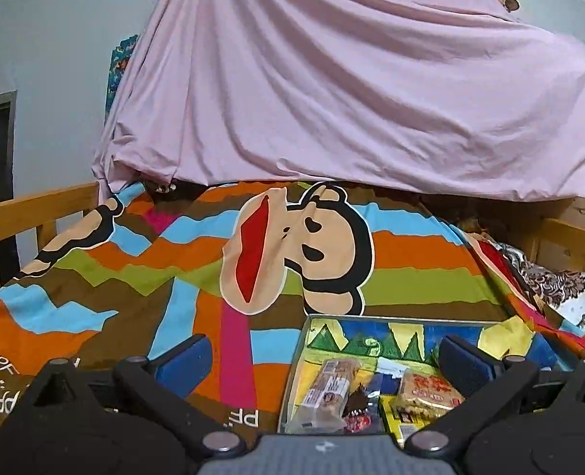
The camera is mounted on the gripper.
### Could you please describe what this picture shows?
A gripper with blue pads faces a colourful cartoon-patterned cloth and a tray holding a few packages, with a pink sheet draped behind them.

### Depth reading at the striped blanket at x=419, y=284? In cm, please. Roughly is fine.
Looks like 59 cm.

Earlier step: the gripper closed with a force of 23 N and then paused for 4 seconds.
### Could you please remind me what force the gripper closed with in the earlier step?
The gripper closed with a force of 23 N.

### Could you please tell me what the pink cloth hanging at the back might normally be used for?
Covering a bed or furniture

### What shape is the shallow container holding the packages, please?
Rectangular with rounded corners

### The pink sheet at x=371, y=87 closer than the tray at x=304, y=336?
Nope

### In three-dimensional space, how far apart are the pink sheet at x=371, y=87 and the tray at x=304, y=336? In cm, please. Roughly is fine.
Looks like 60 cm.

